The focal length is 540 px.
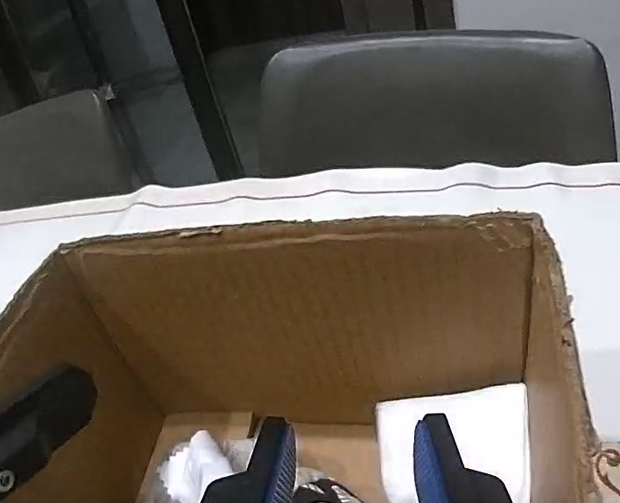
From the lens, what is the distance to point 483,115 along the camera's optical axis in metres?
0.495

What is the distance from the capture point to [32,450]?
0.103 metres

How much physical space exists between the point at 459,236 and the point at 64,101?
0.622 metres

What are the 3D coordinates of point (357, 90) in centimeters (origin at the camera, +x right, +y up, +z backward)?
(4.7, 16.5, -53.6)

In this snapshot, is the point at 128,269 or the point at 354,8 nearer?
the point at 128,269

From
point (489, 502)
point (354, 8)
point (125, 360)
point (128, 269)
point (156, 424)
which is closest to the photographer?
point (489, 502)

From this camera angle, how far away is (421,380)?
10.24 inches

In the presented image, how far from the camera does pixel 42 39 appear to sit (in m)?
1.555

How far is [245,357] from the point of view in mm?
275

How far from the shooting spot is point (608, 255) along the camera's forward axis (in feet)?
1.195

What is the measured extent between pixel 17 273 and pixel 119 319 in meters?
0.355

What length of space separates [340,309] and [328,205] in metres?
0.266

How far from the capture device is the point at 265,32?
3204 mm

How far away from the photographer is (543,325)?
0.180 m

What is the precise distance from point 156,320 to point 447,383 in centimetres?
15.2

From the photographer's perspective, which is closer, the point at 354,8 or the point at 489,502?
the point at 489,502

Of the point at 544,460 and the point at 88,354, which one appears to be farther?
the point at 88,354

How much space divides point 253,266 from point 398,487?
12.8 cm

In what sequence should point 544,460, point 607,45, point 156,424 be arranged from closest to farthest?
point 544,460, point 156,424, point 607,45

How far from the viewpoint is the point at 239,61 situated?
3128mm

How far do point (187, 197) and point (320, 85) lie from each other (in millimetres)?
183

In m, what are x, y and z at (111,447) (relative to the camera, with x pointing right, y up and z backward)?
(-0.115, -0.110, -0.280)

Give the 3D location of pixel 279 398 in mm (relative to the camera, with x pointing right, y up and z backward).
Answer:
(-18, -82, -295)
